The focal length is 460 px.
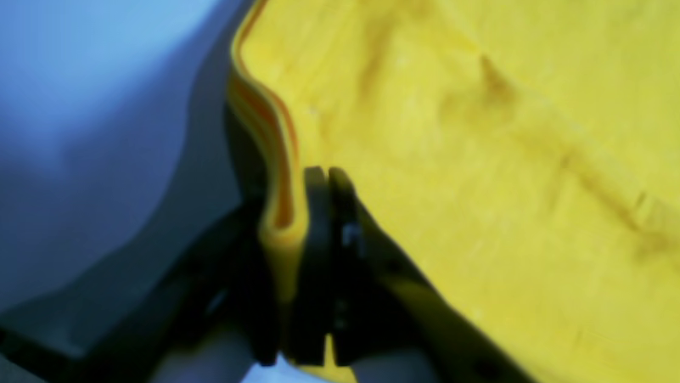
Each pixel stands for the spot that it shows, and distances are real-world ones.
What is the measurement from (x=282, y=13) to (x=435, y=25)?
1.97 inches

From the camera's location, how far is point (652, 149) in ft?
0.589

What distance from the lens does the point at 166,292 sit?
0.073 meters

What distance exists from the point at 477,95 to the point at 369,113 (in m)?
0.039

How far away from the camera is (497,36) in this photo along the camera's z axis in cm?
16.0

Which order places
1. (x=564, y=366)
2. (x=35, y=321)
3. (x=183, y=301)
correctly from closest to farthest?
(x=183, y=301), (x=35, y=321), (x=564, y=366)

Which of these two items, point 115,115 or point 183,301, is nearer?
point 183,301

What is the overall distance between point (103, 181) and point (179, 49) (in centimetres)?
4.0

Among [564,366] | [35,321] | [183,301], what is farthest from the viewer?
[564,366]

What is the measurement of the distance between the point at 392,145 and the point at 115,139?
3.12 inches

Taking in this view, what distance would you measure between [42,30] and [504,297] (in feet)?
0.493

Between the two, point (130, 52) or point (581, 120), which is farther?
point (581, 120)

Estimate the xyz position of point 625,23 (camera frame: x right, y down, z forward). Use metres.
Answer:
(0.102, -0.060, 0.177)

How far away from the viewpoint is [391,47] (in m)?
0.145

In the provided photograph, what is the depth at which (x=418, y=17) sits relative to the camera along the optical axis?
14.9 cm

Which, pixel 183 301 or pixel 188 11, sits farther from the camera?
pixel 188 11

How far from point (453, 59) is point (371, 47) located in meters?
0.029

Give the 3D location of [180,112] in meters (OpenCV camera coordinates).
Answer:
(-0.043, -0.021, 0.121)

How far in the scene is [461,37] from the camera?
0.505 ft

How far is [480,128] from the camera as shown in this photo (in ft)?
0.509

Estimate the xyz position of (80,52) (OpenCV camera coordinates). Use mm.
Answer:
(-67, -36, 113)

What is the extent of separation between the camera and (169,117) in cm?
12.0

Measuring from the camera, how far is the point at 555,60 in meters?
0.167
